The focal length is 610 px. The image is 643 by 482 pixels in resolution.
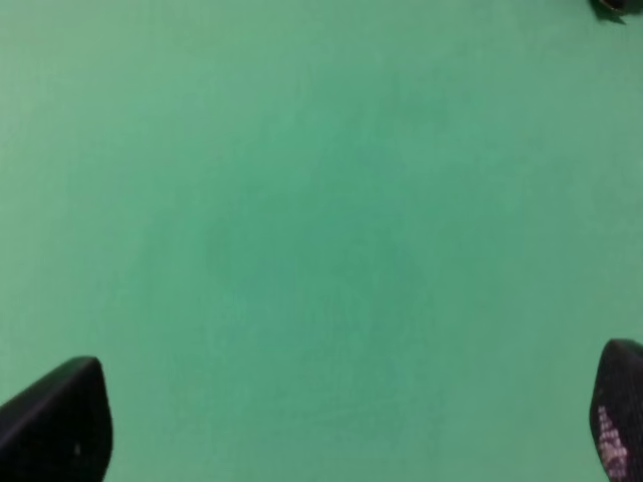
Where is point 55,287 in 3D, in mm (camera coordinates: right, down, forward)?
(-151, 29, 353)

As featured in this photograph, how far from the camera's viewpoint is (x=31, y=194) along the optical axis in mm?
378

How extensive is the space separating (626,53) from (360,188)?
24.1 centimetres

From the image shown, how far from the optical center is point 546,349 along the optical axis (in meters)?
0.356

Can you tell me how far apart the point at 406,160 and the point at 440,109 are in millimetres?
50

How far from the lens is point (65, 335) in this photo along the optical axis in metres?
0.341

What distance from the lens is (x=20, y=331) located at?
1.115 feet

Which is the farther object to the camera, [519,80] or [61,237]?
[519,80]

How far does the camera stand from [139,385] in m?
0.332

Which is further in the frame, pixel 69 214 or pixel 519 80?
pixel 519 80

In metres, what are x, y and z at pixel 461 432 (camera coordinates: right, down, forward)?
(0.076, 0.105, 0.332)

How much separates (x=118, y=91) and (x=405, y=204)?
0.208 m

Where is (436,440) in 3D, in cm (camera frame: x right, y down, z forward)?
(6.2, 10.9, 32.9)

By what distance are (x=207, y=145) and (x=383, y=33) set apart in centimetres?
16.1

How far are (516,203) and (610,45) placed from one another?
0.168 meters

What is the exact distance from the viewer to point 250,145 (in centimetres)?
40.5

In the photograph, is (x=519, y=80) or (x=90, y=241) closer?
(x=90, y=241)

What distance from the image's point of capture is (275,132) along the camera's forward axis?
16.17 inches

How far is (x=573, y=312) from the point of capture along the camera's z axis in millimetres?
368

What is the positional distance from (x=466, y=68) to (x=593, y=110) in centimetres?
9.4

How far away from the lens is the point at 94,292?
0.353 metres
